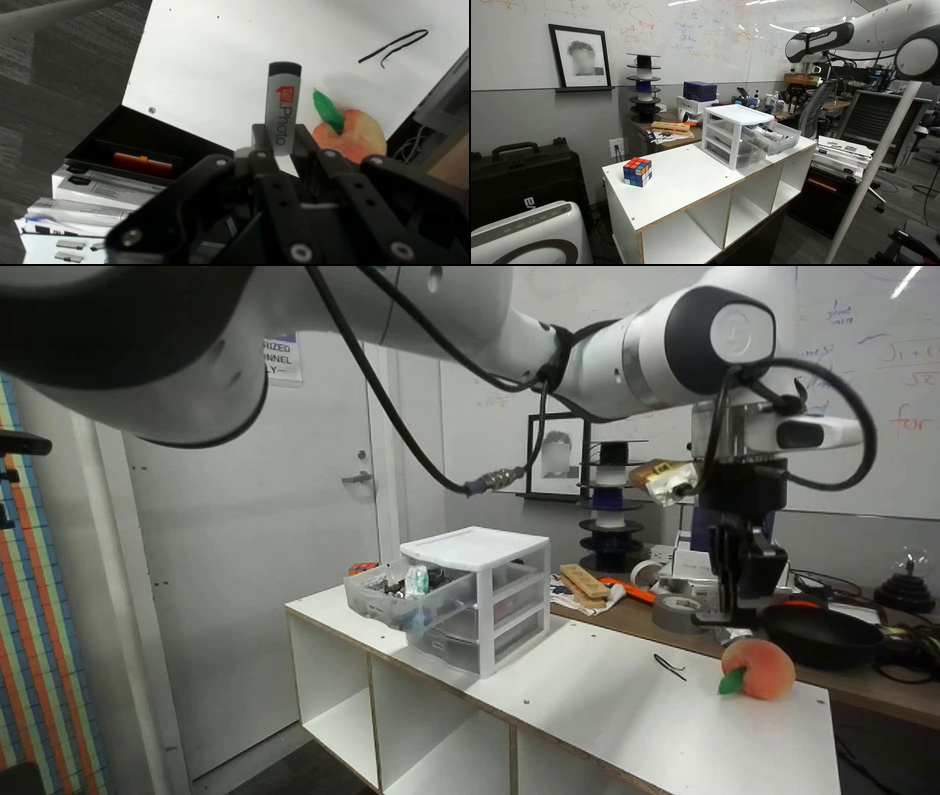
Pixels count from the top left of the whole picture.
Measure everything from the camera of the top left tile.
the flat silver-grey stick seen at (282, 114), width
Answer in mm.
18
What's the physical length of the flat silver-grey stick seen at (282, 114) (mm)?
56
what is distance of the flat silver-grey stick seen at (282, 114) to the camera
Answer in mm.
159
